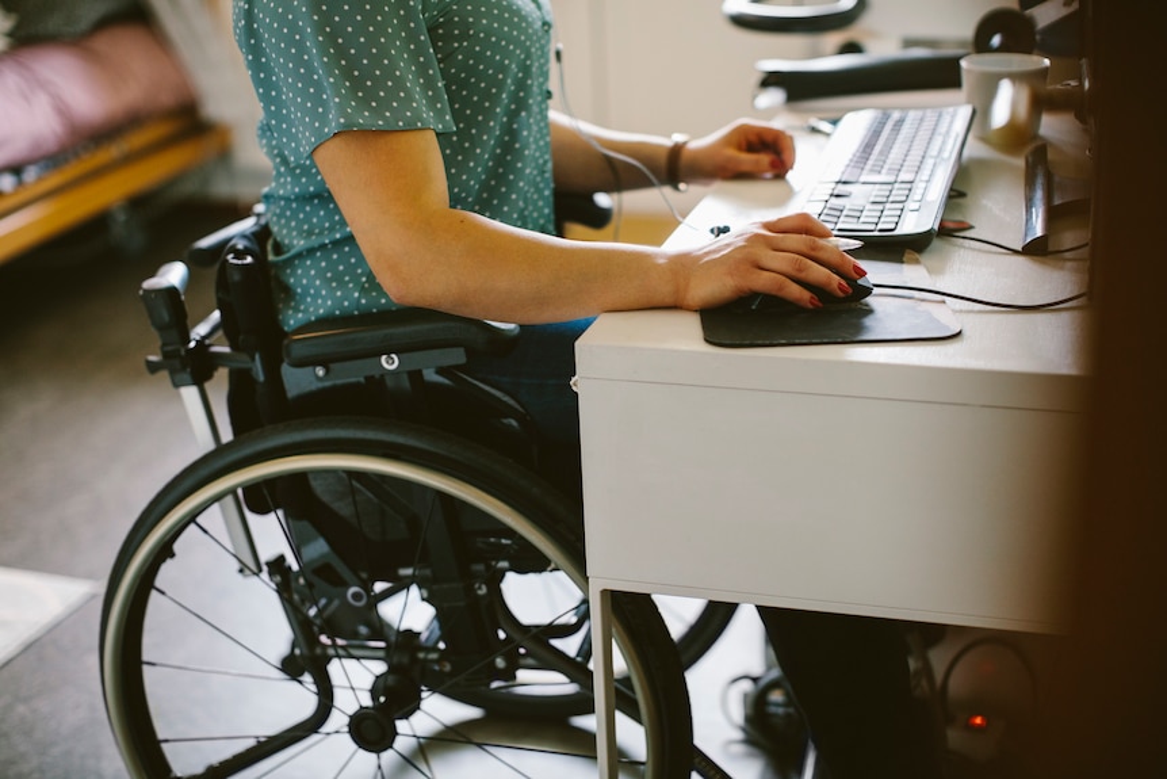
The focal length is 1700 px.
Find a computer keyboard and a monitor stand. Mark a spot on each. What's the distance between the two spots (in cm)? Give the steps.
Computer keyboard: at (890, 174), depth ~ 181.9 cm
Monitor stand: at (1048, 199), depth ~ 175.5 cm
Gap in the image plane ~ 15.6 cm
Depth gap = 181.9 - 175.5 = 6.4 cm
Total distance = sqrt(gap in the image plane**2 + depth gap**2) = sqrt(15.6**2 + 6.4**2) = 16.9 cm
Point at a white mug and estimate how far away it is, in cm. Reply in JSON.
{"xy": [1005, 95], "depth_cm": 200.7}
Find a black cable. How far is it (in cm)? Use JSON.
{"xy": [978, 300], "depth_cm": 156.1}
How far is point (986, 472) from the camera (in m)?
1.485
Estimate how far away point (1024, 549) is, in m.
1.510
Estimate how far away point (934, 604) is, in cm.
155.5
